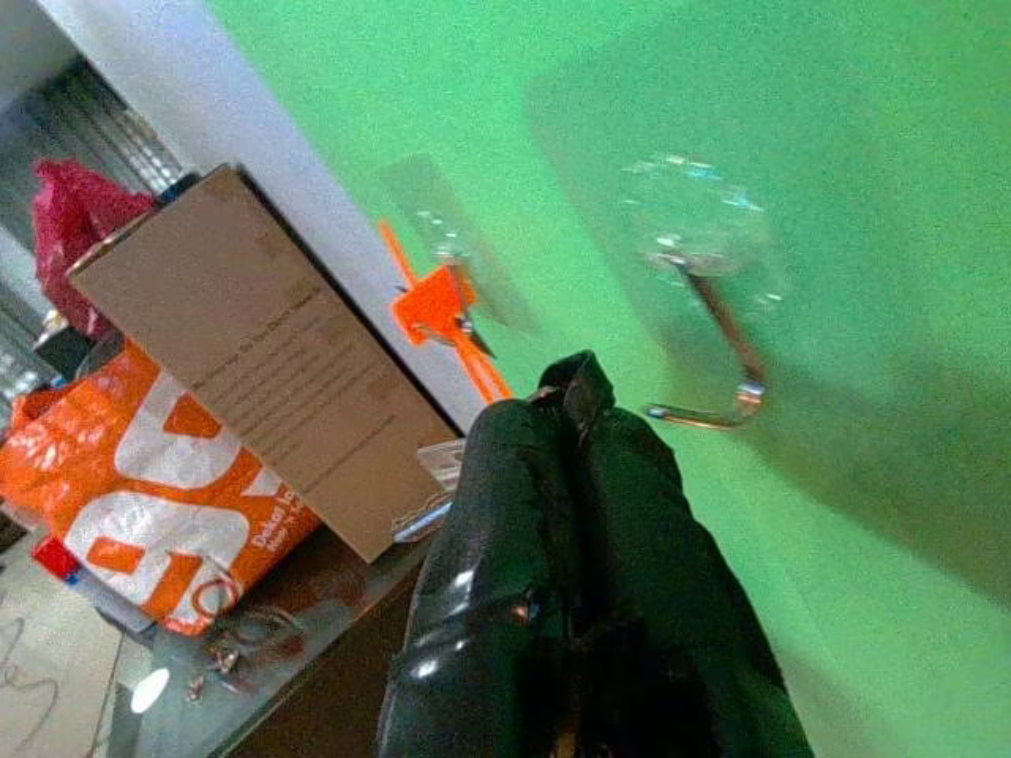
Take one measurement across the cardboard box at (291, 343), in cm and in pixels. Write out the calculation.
Real size ~ 15.8 cm
Edge pixels: (220, 419), (337, 295)
Size in pixels = sqrt((337 - 220)**2 + (419 - 295)**2) = 170 px
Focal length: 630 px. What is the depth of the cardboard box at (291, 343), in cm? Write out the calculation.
Distance = focal length * real size / size in pixels = 630 * 15.8 / 170 = 58.6 cm
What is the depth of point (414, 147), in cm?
14.9
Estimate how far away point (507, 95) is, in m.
0.10
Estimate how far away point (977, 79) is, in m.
0.05
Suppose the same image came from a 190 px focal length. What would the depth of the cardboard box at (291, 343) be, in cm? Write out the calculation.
Distance = focal length * real size / size in pixels = 190 * 15.8 / 170 = 17.7 cm
